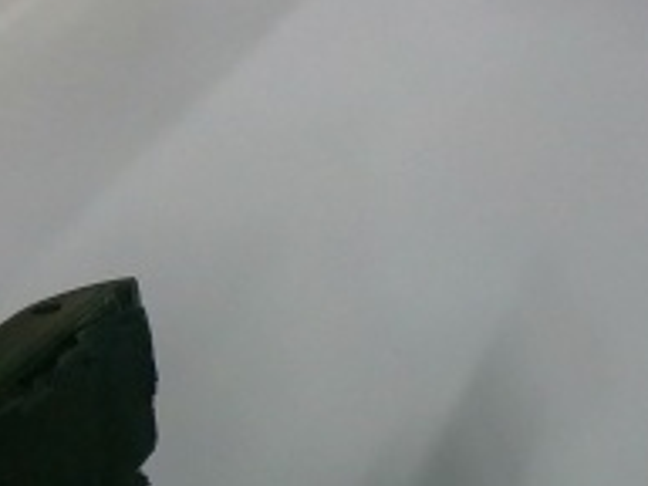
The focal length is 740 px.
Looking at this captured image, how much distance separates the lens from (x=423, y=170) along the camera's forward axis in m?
0.22

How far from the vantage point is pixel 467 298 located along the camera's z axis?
0.639 feet

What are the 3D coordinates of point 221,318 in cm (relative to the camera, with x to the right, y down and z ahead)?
(-2.4, 1.9, 18.4)

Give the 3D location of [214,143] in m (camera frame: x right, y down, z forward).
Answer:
(-0.029, -0.027, 0.212)

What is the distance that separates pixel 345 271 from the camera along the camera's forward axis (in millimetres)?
195

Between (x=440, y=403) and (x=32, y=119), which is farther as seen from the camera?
(x=32, y=119)

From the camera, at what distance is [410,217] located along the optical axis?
20.7 cm

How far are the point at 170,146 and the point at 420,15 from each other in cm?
10.0

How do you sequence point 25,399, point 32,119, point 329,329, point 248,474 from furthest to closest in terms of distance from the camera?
point 32,119
point 329,329
point 248,474
point 25,399

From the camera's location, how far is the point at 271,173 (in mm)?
209

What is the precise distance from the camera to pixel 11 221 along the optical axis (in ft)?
0.63

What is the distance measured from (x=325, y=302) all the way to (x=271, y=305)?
0.01 m

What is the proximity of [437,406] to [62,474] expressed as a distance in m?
0.12

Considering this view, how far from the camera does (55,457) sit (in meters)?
0.07

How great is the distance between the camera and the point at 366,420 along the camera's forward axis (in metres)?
0.17

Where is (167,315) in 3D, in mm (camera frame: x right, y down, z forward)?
(-37, 18, 183)

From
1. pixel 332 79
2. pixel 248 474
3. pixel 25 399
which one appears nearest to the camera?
pixel 25 399

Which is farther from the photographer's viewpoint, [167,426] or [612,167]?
[612,167]

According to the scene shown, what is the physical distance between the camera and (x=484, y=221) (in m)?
0.21

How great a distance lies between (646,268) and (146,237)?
141mm

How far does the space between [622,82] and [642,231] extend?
0.06 m

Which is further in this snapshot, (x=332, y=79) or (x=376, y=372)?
(x=332, y=79)

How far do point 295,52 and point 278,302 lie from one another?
0.09 metres
